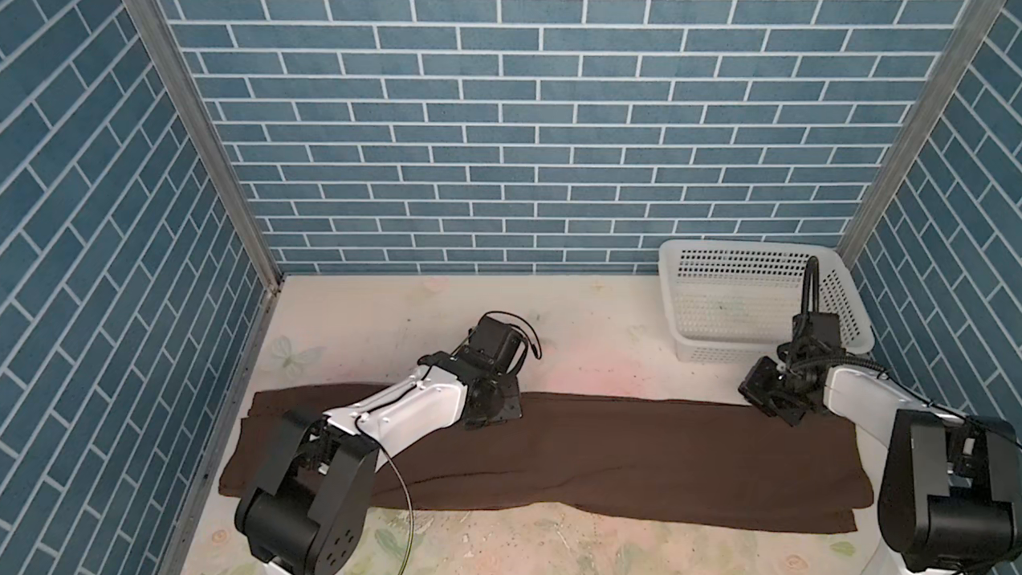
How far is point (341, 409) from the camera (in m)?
0.555
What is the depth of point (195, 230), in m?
1.001
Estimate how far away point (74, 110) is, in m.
0.730
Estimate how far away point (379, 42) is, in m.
0.899
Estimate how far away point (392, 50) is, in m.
0.907
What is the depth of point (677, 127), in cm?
100.6
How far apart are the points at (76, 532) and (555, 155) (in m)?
0.882
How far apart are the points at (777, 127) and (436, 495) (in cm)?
83.4
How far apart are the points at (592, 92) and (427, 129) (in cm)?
28.4
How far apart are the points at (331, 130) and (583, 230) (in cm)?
49.9
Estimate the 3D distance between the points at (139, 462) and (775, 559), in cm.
93.4
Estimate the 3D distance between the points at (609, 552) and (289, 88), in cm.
88.1
